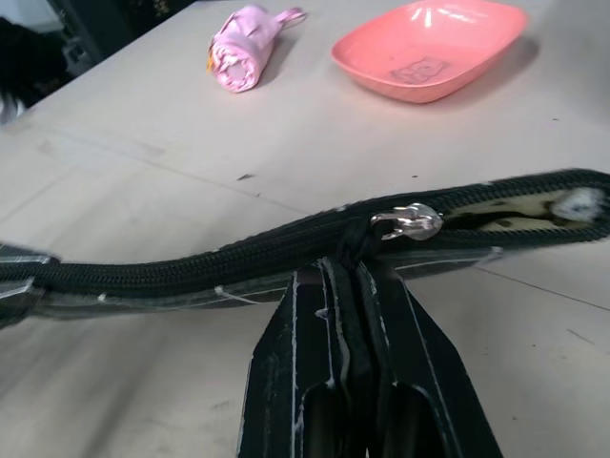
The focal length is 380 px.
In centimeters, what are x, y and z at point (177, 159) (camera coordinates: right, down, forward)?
(-11.0, -6.2, 33.6)

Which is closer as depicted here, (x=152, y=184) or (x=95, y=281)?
(x=95, y=281)

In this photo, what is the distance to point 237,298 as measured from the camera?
10.2 centimetres

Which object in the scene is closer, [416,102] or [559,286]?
[559,286]

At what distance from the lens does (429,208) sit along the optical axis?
8.5cm

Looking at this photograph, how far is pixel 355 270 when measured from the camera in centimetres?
8.5

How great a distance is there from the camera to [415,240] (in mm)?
89

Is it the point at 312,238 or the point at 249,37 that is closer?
the point at 312,238

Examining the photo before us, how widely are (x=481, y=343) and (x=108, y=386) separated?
0.634ft

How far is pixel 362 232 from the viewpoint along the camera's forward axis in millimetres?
86

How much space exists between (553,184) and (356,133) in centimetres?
22.0

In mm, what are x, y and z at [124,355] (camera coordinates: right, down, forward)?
(-101, 72, 214)

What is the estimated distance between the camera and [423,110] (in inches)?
11.45

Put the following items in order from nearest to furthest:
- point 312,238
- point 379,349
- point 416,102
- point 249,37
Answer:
point 379,349 → point 312,238 → point 416,102 → point 249,37

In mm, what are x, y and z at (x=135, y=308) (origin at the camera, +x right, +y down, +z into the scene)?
(-46, 22, 105)

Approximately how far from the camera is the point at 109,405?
0.20m

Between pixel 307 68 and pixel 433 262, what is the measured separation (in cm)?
34.0

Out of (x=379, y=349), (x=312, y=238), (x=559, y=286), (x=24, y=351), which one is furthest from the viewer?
(x=24, y=351)

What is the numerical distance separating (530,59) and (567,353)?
0.808 ft

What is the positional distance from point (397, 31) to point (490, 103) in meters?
0.12

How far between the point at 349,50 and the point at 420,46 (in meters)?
0.06

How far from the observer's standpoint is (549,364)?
15.7cm

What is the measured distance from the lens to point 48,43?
857 mm
